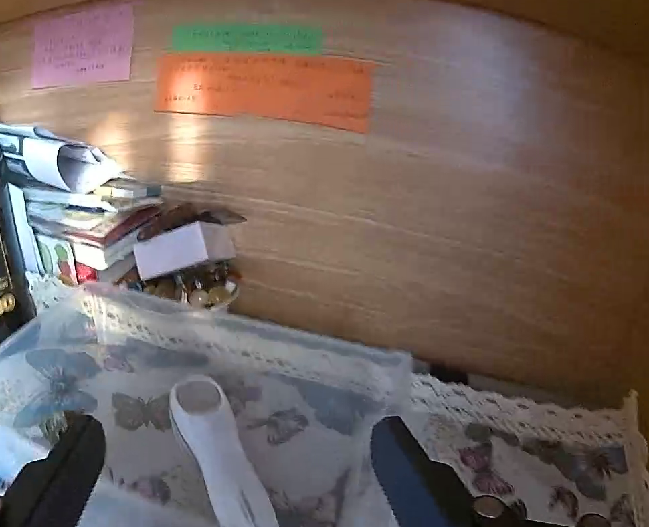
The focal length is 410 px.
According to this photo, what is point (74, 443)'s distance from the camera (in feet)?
0.248

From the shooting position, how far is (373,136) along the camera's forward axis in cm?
34.7

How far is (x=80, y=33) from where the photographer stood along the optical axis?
0.340 meters

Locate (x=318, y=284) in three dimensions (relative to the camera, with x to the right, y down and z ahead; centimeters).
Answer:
(-0.6, 2.1, 40.8)

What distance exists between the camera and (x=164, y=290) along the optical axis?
350 millimetres

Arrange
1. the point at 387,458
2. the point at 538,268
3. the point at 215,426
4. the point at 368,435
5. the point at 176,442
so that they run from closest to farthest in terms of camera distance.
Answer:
the point at 387,458 → the point at 215,426 → the point at 176,442 → the point at 368,435 → the point at 538,268

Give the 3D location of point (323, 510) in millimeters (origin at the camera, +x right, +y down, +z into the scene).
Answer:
(5, 151, 225)

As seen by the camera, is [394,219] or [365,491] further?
[394,219]

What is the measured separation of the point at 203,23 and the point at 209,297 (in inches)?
10.12

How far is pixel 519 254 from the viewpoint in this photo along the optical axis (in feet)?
1.165

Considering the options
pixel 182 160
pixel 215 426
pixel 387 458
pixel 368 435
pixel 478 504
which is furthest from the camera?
pixel 182 160

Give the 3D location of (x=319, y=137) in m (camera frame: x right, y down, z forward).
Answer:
(-0.001, -0.111, 0.355)

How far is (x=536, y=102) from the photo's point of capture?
30.4 centimetres

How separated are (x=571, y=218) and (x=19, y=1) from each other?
0.540 metres

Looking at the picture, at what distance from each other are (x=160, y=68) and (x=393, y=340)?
0.354 metres

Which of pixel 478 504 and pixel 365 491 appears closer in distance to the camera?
pixel 478 504

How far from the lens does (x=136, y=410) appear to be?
269 mm

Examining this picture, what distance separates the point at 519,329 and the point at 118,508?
377mm

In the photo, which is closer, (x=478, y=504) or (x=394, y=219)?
(x=478, y=504)

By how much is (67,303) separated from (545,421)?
457mm

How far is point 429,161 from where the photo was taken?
34.5 centimetres

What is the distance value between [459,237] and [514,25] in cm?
19.9

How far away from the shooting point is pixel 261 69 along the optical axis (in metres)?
0.339
